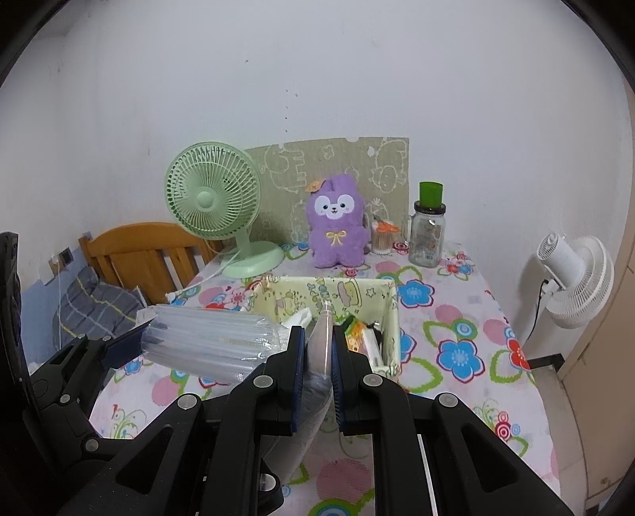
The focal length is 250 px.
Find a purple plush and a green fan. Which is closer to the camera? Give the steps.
Purple plush: pixel (338, 237), depth: about 52.4 cm
Green fan: pixel (212, 181), depth: about 40.3 cm
Depths: 40.3 < 52.4
Answer: green fan
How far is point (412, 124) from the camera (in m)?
0.474
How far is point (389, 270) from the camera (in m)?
0.519
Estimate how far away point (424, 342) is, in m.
0.338
